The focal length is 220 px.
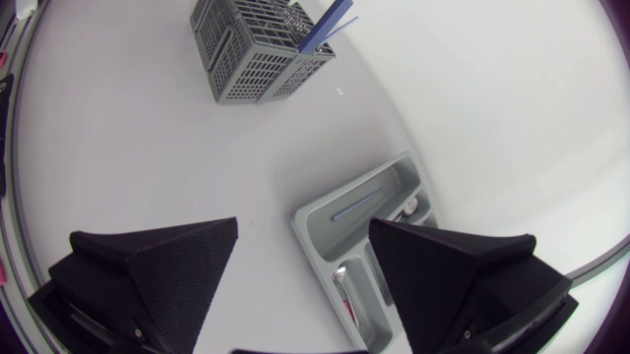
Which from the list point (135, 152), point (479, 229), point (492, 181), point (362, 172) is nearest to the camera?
point (135, 152)

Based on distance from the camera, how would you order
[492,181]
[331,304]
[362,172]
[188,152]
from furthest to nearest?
[492,181]
[362,172]
[331,304]
[188,152]

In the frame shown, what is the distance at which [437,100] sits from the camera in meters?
0.595

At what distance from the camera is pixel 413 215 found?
0.467 meters

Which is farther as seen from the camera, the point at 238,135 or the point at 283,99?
the point at 283,99

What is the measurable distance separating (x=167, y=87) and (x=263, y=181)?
187mm

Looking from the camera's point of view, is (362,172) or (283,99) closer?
(283,99)

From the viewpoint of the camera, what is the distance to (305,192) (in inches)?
12.98

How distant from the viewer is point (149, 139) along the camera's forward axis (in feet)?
0.699

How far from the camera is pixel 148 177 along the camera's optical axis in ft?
0.656

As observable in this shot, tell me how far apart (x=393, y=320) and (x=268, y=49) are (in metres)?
0.426

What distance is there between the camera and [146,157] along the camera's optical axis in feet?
0.671

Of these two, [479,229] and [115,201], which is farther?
[479,229]

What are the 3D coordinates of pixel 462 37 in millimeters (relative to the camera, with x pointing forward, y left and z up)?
(464, -465, 382)

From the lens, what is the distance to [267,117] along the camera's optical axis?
13.28 inches

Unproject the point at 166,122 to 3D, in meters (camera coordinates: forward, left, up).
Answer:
(0.233, 0.171, 0.053)

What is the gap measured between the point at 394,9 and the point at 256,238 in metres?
0.761

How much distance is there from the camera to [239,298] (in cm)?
21.2

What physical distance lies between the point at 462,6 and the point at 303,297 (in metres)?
0.822

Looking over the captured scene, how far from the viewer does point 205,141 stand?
0.851ft

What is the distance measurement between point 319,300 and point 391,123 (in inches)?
20.85

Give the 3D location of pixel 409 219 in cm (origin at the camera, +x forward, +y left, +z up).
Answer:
(45.9, -23.5, -12.2)

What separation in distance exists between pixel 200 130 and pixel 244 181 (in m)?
0.087
